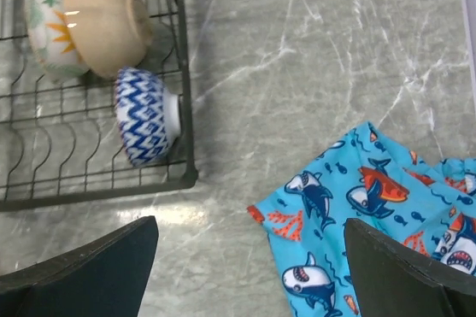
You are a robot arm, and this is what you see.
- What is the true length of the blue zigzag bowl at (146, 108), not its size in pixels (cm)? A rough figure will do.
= 10
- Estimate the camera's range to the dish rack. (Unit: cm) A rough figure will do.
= 45
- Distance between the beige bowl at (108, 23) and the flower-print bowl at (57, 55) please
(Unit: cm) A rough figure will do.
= 7
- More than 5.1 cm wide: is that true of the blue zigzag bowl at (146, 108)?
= Yes.
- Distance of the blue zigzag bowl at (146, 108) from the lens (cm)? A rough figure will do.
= 34
